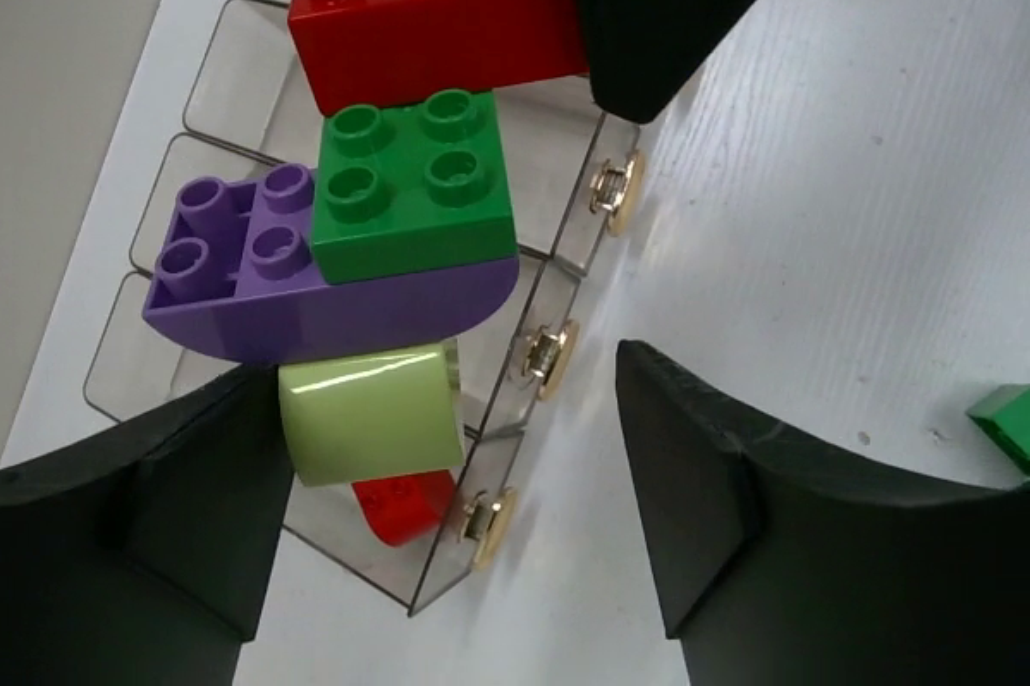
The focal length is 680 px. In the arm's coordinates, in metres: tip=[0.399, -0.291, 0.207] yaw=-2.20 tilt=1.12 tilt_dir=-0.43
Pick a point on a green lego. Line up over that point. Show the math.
Green lego: at (370, 415)
Spot straight below the gripper: (458, 356)
Gap right in the image ≈ -0.003 m
Gap up in the image ≈ -0.013 m
Image right, in the arm's axes = (cos(yaw), sin(yaw)) = (cos(-2.20), sin(-2.20)) = (-0.589, -0.808)
Image up, in the arm's axes = (-sin(yaw), cos(yaw)) = (0.808, -0.589)
Move = gap right * image right + gap up * image up = -0.003 * (-0.589, -0.808) + (-0.013) * (0.808, -0.589) = (-0.009, 0.010) m
Target = tip + move = (0.399, -0.291) + (-0.009, 0.010) = (0.390, -0.281) m
Length of the move = sqrt((-0.009)^2 + 0.010^2) = 0.013 m
Lined up already (within 0.02 m)? 0.013 < 0.02, so yes
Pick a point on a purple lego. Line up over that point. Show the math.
Purple lego: at (241, 294)
Spot straight below the gripper: (458, 356)
Gap right in the image ≈ -0.014 m
Gap up in the image ≈ 0.006 m
Image right, in the arm's axes = (cos(yaw), sin(yaw)) = (cos(-2.20), sin(-2.20)) = (-0.589, -0.808)
Image up, in the arm's axes = (-sin(yaw), cos(yaw)) = (0.808, -0.589)
Move = gap right * image right + gap up * image up = -0.014 * (-0.589, -0.808) + 0.006 * (0.808, -0.589) = (0.013, 0.008) m
Target = tip + move = (0.399, -0.291) + (0.013, 0.008) = (0.412, -0.283) m
Length of the move = sqrt(0.013^2 + 0.008^2) = 0.015 m
Lined up already (within 0.02 m)? 0.015 < 0.02, so yes
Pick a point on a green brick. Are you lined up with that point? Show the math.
Green brick: at (413, 191)
Spot straight below the gripper: (458, 356)
Gap right in the image ≈ 0.013 m, ignoring height (the point only appears left of the landing spot because of the viewpoint)
Gap up in the image ≈ 0.021 m
Image right, in the arm's axes = (cos(yaw), sin(yaw)) = (cos(-2.20), sin(-2.20)) = (-0.589, -0.808)
Image up, in the arm's axes = (-sin(yaw), cos(yaw)) = (0.808, -0.589)
Move = gap right * image right + gap up * image up = 0.013 * (-0.589, -0.808) + 0.021 * (0.808, -0.589) = (0.009, -0.023) m
Target = tip + move = (0.399, -0.291) + (0.009, -0.023) = (0.408, -0.314) m
Length of the move = sqrt(0.009^2 + (-0.023)^2) = 0.025 m
Lined up (within 0.02 m)? 0.025 >= 0.02, so no
